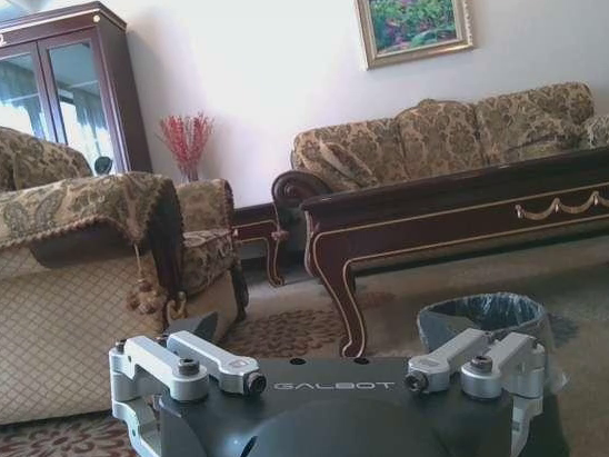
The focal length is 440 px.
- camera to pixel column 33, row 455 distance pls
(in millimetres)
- That's 1096 mm.
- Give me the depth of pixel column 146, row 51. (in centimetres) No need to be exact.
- Its depth is about 331 cm.
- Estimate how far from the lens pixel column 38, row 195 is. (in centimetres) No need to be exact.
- Roughly 102 cm from the viewpoint.
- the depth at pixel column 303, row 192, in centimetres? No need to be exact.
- Somewhere near 243 cm.
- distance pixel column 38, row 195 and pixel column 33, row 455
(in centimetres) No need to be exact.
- About 66 cm.
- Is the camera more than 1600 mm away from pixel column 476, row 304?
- Nope.
